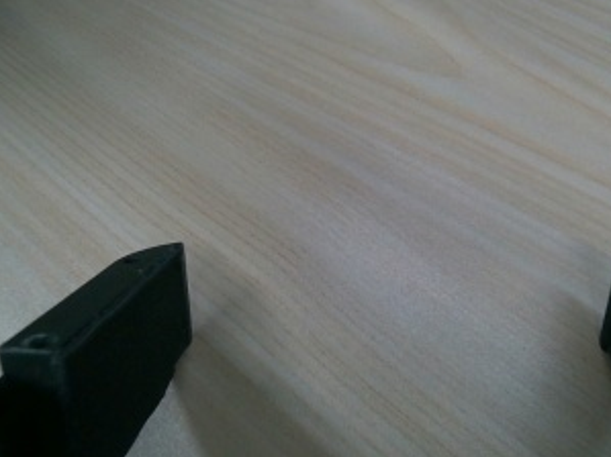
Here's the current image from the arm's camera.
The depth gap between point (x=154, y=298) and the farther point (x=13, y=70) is 0.07 metres.
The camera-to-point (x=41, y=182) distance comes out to 0.13 metres.
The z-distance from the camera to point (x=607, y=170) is 0.11 metres.
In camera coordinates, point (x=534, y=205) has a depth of 0.11 metres.
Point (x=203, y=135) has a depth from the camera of 0.13 metres.
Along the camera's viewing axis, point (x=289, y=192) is 0.12 metres out.
